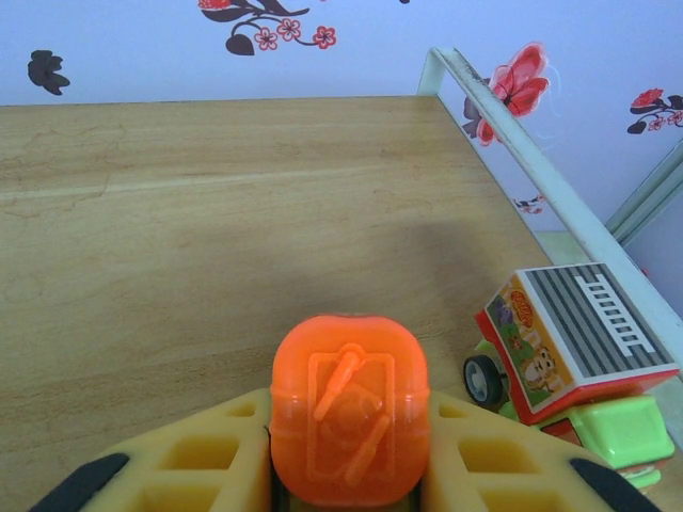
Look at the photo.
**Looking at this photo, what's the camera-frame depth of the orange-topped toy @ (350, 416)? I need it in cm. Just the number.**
6.5

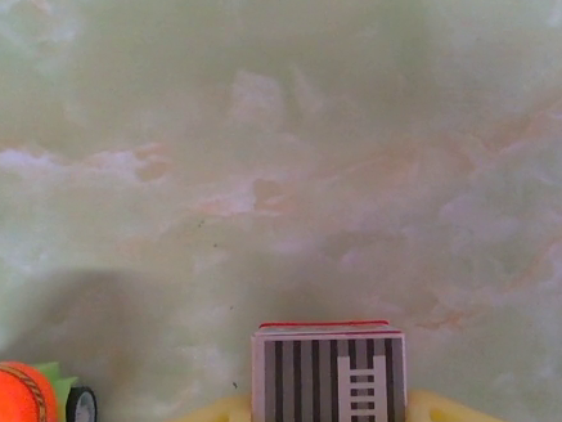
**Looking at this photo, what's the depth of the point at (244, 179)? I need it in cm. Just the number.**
12.6

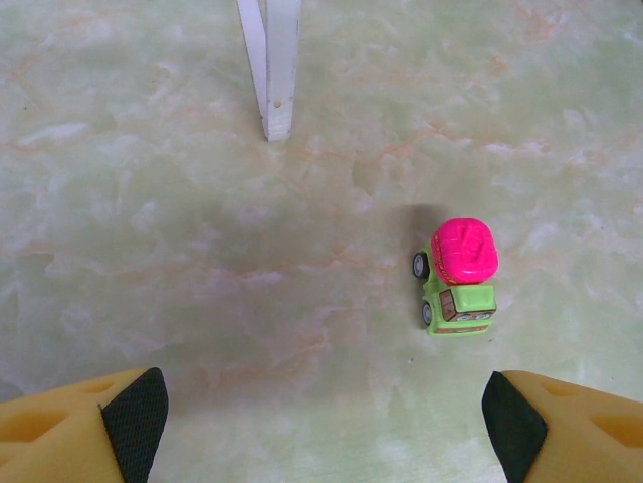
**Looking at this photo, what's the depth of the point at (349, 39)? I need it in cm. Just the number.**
23.1

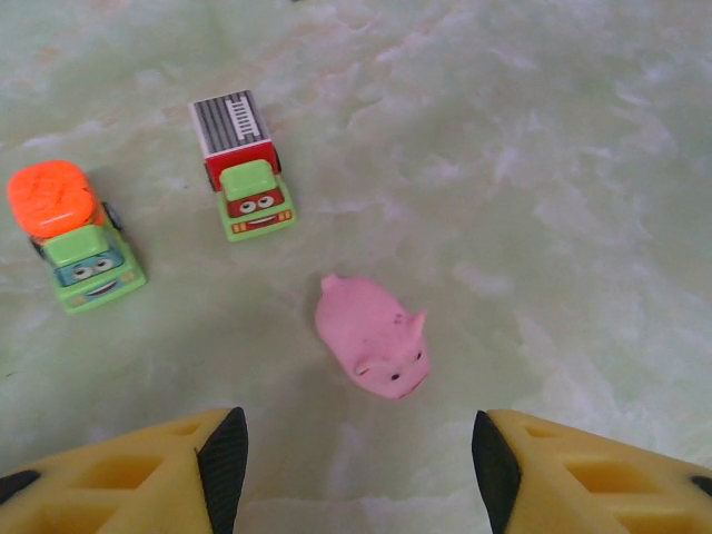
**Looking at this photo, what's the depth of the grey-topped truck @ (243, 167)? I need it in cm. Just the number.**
16.7

